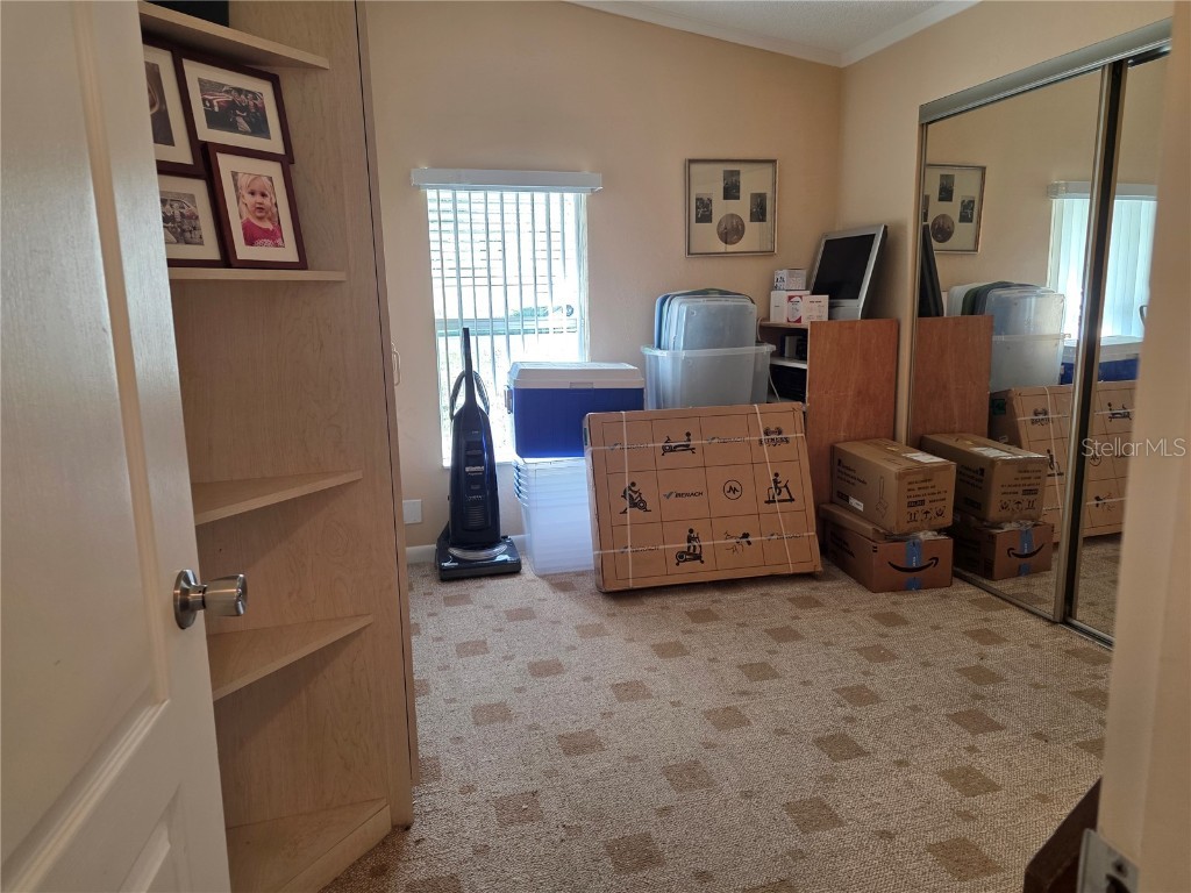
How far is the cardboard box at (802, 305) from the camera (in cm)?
377.7
